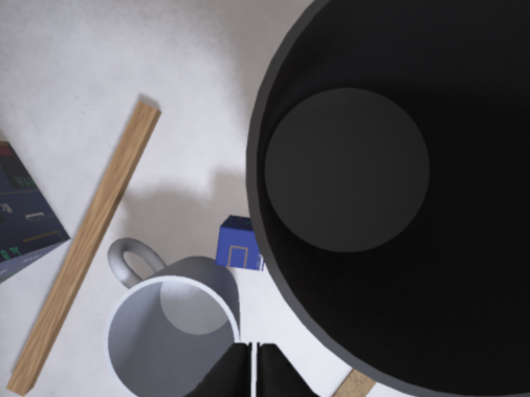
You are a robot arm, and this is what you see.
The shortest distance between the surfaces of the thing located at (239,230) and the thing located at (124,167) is 3.3in.
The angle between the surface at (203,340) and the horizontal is 85 deg.
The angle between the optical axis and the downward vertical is 4 deg.
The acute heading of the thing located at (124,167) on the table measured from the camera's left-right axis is 64 deg.
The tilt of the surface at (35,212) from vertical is 0 deg.
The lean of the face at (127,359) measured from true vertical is 3 deg.
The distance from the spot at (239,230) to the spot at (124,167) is 4.6in.
